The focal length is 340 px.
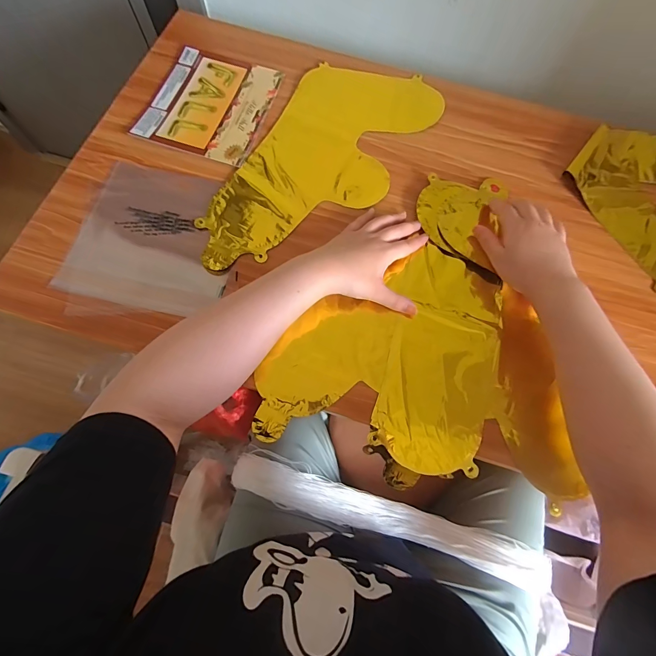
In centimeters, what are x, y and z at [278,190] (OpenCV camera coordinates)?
(-6.8, -19.2, 47.9)

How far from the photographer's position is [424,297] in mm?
422

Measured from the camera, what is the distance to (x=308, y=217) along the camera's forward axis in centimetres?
46.4

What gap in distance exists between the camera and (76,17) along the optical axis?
1.24m

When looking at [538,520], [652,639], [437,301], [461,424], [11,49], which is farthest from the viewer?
[11,49]

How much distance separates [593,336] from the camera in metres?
0.33

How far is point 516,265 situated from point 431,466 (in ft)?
0.81

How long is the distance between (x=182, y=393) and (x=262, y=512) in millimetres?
304

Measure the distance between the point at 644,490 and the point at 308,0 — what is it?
2.920 feet

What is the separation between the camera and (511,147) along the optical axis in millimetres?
512

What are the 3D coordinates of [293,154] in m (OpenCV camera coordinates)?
(-0.048, -0.249, 0.494)

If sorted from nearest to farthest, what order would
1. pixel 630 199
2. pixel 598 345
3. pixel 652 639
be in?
pixel 652 639
pixel 598 345
pixel 630 199

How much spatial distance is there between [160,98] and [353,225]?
1.155 feet

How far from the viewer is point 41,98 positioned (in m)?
1.28

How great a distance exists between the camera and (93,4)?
1259 mm

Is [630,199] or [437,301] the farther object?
[630,199]

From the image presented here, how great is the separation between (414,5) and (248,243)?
23.25 inches

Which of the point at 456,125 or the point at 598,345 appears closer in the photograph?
the point at 598,345

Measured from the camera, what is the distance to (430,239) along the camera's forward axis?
0.45 meters

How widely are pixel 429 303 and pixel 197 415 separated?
29.4cm

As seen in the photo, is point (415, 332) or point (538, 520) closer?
point (415, 332)

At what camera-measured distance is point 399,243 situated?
42.2 cm

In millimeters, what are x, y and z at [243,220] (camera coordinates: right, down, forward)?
(-111, -142, 455)
